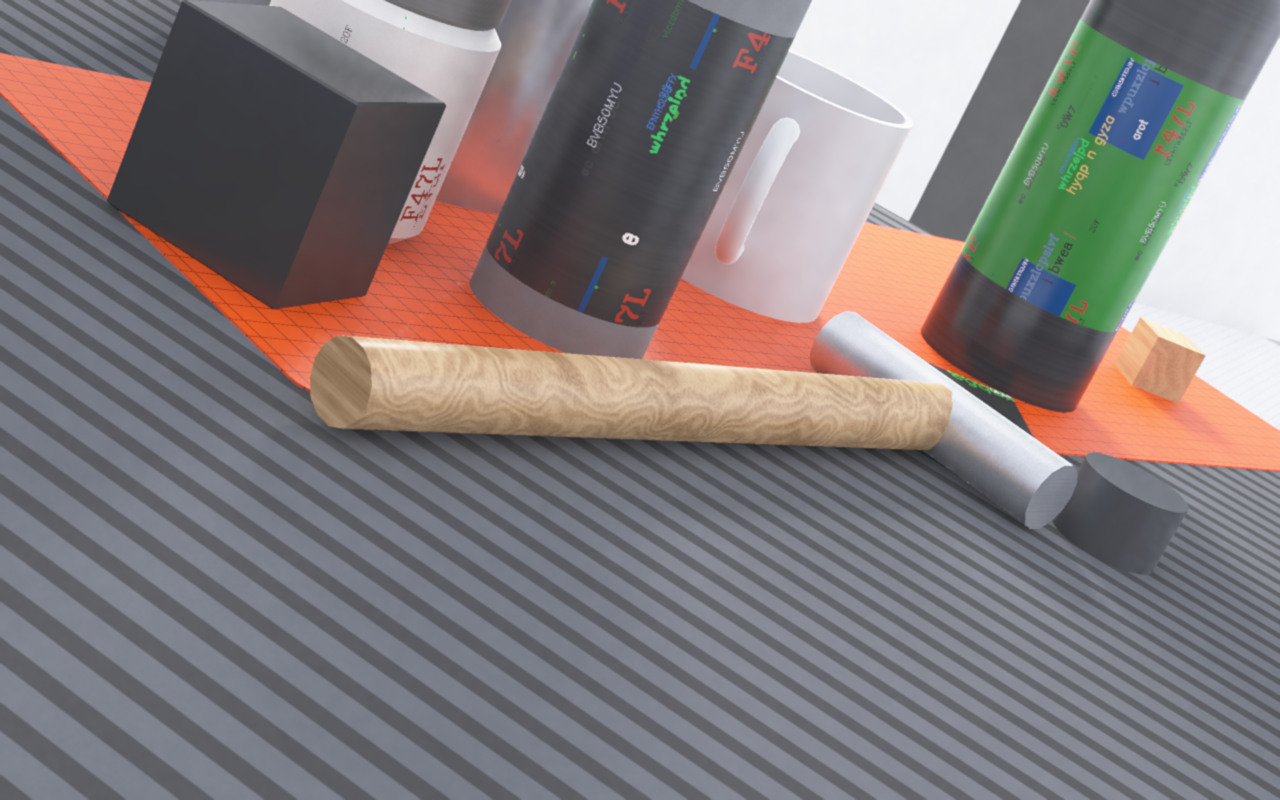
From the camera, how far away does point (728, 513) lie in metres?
0.66

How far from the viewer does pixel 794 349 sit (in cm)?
85.2

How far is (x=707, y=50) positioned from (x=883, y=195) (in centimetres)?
372.5

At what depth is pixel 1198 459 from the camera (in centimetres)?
97.2

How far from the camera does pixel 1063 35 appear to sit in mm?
3009

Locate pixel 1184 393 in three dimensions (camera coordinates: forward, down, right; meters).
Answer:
(1.053, -0.003, 0.261)

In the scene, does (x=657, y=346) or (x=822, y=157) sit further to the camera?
(x=822, y=157)

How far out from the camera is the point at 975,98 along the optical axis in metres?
3.07

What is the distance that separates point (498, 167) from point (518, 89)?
3.3 centimetres

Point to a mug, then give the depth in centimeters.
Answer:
(798, 193), 85.7 centimeters

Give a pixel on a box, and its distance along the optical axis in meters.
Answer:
[274, 153], 0.641 meters

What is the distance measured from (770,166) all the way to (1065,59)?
0.553 feet

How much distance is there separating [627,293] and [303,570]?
241 mm

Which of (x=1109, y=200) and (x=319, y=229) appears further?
(x=1109, y=200)

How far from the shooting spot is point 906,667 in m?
0.61

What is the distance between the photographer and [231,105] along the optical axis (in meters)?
0.65

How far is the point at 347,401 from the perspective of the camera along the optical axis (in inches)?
22.89

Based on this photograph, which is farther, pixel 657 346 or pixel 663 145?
pixel 657 346

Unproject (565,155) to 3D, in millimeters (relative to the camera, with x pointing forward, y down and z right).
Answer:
(714, -79, -24)
